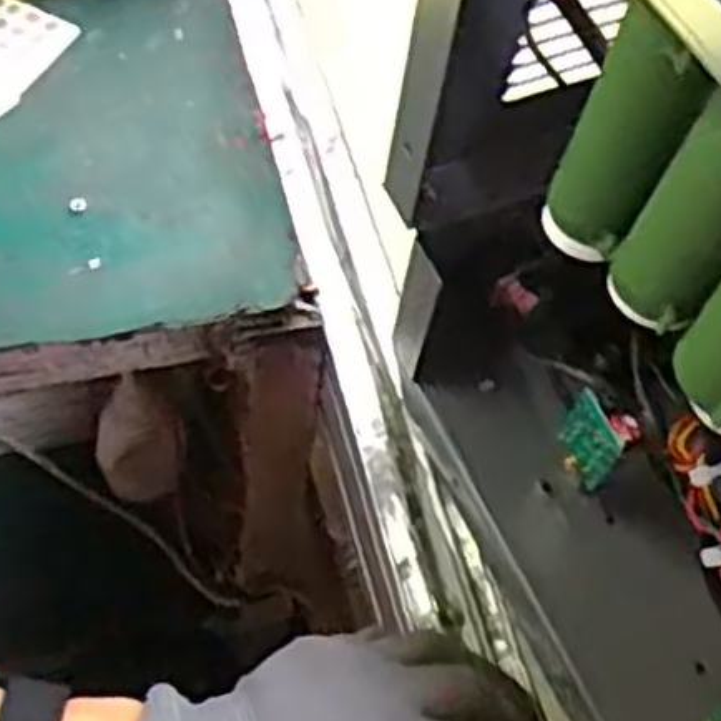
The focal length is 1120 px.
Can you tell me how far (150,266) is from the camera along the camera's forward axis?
19.92 inches

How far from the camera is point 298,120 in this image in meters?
0.594

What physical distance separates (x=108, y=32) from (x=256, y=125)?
10.8 centimetres

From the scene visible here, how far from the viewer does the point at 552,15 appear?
40.3cm

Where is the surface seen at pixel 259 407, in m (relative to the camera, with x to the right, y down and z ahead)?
(-0.052, 0.024, 0.576)

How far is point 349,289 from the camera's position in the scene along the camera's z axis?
559 millimetres

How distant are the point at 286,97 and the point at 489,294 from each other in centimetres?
20.0

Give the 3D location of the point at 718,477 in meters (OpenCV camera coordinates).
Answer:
(0.128, 0.041, 0.414)

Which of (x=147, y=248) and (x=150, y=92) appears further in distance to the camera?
(x=150, y=92)

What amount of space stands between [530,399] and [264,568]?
34.6cm

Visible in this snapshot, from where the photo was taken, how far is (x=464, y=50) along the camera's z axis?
0.413m

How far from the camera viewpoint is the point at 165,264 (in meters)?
0.507

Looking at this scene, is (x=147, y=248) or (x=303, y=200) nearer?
(x=147, y=248)

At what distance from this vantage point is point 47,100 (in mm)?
556

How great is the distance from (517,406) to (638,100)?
216 mm

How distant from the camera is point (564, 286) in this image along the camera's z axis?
47.7 centimetres

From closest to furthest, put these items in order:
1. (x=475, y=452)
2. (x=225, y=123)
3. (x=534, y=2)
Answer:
(x=534, y=2), (x=475, y=452), (x=225, y=123)

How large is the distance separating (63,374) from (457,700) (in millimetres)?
229

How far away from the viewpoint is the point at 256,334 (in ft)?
1.689

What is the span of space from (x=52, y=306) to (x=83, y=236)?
0.041 meters

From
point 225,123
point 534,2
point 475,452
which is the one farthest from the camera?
point 225,123

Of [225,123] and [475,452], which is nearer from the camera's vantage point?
[475,452]

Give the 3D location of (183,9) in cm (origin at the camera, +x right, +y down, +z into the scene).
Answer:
(-9.8, -19.5, 60.4)
